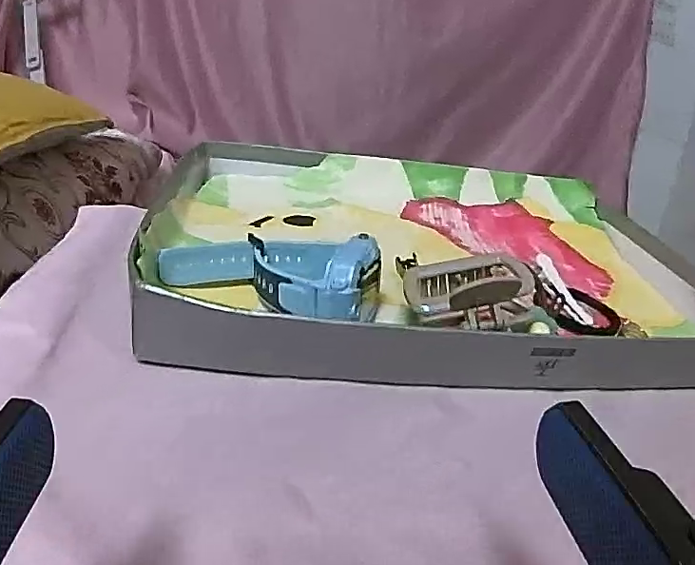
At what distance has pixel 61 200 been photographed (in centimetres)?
70.7

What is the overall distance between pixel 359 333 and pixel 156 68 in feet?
4.165

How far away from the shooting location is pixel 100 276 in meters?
0.288

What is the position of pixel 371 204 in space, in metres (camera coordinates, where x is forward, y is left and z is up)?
(0.442, -0.018, 0.058)

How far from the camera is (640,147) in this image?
1435 millimetres

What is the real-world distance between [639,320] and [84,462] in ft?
1.068

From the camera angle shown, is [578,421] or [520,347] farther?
[520,347]

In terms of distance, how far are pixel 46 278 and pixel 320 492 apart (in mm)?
179

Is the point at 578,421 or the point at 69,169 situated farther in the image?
the point at 69,169

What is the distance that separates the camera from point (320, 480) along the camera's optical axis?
19.5cm

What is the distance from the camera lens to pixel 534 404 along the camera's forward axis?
0.837 ft

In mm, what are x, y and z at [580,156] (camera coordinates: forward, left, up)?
(1406, -607, 314)

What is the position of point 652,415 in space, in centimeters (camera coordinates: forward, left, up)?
(26.0, -15.3, -6.8)

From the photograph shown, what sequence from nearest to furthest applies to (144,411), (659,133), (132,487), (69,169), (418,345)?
1. (132,487)
2. (144,411)
3. (418,345)
4. (69,169)
5. (659,133)

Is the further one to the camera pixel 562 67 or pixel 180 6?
pixel 562 67

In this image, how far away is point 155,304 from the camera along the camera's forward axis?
22.0cm

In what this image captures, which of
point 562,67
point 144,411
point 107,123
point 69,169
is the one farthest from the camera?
point 562,67

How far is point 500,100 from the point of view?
4.382 feet

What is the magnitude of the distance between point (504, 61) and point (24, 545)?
4.515ft

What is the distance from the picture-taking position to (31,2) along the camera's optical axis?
113.3 cm

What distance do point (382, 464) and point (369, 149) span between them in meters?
1.243

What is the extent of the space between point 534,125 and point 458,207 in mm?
1037

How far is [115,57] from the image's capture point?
126.7 centimetres
